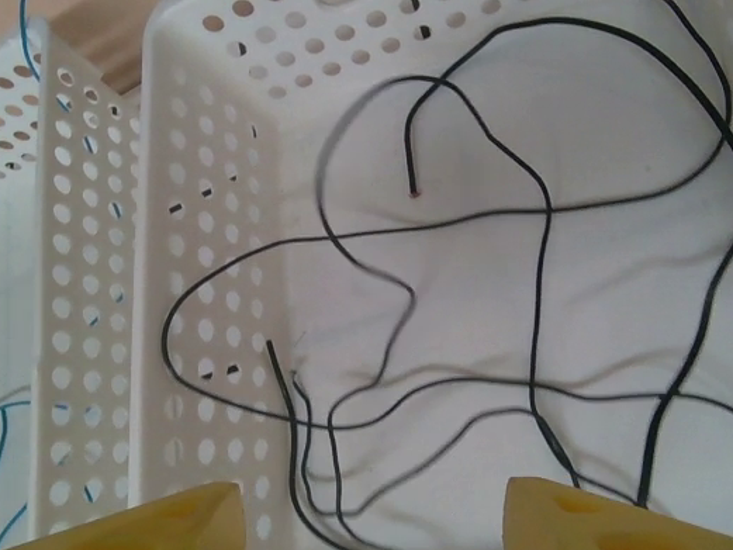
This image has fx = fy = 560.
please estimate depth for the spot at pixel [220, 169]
23.9 centimetres

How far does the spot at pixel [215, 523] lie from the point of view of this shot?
7.7 centimetres

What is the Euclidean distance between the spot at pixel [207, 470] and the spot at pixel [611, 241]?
16.9 centimetres

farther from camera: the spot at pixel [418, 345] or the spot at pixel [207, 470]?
the spot at pixel [418, 345]

